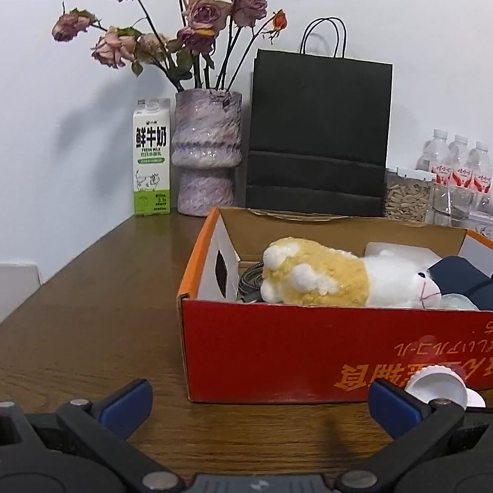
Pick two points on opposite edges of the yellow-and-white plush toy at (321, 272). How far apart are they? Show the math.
True size: about 12.9 cm
Edges: (263, 269), (431, 278)
Size in pixels = sqrt((431 - 263)^2 + (278 - 269)^2) = 168 px
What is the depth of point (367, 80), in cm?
50.1
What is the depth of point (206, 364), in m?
0.183
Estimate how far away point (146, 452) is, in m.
0.164
